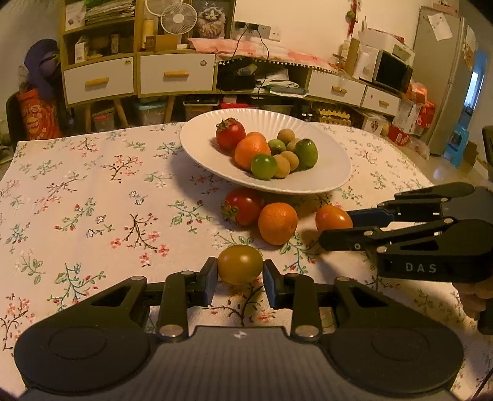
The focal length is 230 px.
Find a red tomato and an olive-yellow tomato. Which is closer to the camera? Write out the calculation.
Red tomato: pixel (230, 133), depth ~ 25.7 cm
Olive-yellow tomato: pixel (240, 264), depth ~ 14.3 cm
Depths: 14.3 < 25.7
Closer to the camera: olive-yellow tomato
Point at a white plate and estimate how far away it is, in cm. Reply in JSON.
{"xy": [326, 175], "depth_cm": 24.4}
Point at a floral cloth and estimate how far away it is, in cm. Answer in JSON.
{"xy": [92, 197], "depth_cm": 21.1}
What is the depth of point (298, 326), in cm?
6.1
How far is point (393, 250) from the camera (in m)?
0.113
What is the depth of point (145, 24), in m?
0.786
